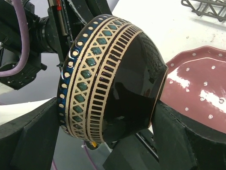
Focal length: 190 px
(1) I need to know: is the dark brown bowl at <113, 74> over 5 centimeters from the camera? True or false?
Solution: true
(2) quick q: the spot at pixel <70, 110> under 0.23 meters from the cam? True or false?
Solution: true
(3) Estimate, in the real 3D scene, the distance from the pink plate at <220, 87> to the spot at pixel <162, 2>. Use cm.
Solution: 34 centimeters
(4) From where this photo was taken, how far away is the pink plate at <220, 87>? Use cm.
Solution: 33 centimeters
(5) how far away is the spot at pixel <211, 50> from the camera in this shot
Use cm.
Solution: 35 centimeters
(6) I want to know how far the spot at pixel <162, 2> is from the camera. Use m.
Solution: 0.55 meters
